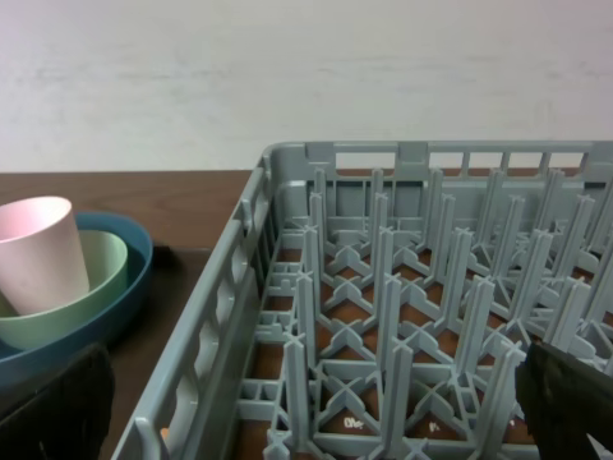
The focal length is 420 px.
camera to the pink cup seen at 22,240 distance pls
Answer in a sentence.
The pink cup seen at 22,240 sits about 11.5 inches away.
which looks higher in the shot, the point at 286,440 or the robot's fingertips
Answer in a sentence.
In the shot, the robot's fingertips appear higher than the point at 286,440.
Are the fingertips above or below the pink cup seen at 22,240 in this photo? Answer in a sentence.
The fingertips appear below the pink cup seen at 22,240 in the photo.
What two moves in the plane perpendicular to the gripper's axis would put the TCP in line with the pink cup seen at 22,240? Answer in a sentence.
The sideways and vertical offset from the gripper's axis to the pink cup seen at 22,240 is 8.1 inches left and 2.3 inches down.
